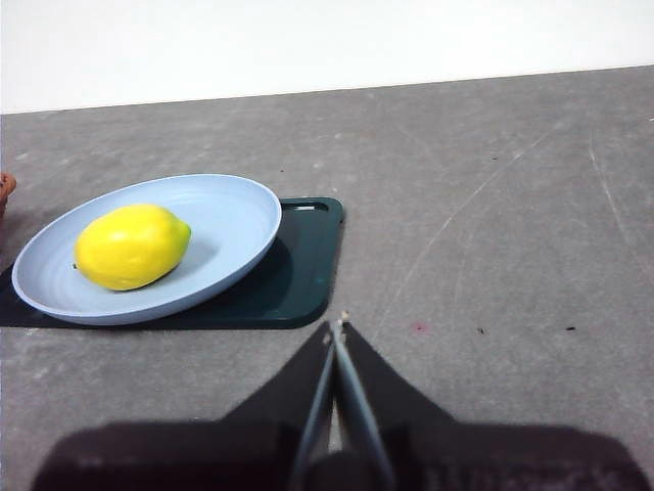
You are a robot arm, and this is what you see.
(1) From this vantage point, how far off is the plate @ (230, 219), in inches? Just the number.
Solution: 15.6
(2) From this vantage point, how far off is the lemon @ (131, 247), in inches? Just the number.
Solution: 12.2
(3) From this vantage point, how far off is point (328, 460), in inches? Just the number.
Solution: 4.8
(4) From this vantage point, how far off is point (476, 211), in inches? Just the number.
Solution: 15.6
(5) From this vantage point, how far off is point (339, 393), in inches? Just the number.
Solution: 4.5
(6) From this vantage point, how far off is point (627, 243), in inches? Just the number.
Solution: 13.3
